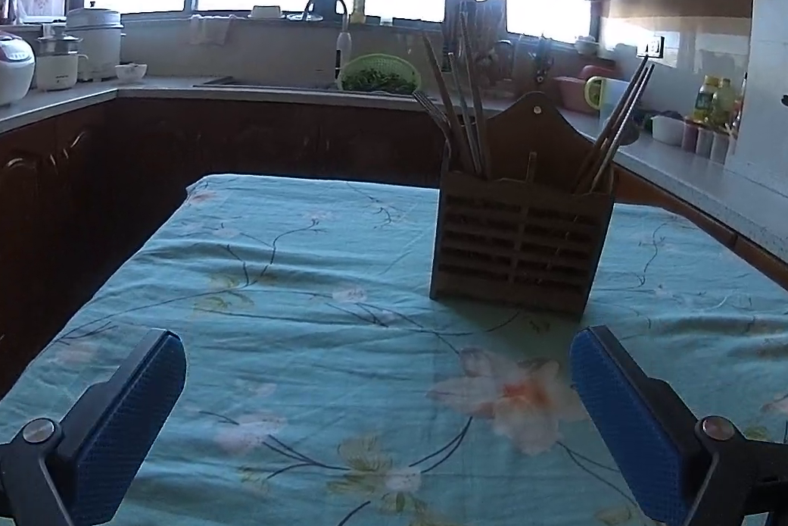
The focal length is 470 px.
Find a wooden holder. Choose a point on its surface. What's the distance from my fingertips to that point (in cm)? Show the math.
Where the fingertips would meet: at (378, 317), depth ~ 13.1 cm
Wooden holder: at (521, 243), depth ~ 36.9 cm
Ahead = object depth - fingertip depth = 36.9 - 13.1 = 23.8 cm
Right of the fingertips ~ 11.6 cm
Down from the fingertips ~ 0.4 cm
Distance = sqrt(ahead**2 + right**2 + down**2) = sqrt(23.8**2 + 11.6**2 + 0.4**2) = 26.5 cm
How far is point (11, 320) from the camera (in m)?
0.83
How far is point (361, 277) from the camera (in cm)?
42.2
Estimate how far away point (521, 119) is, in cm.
40.1
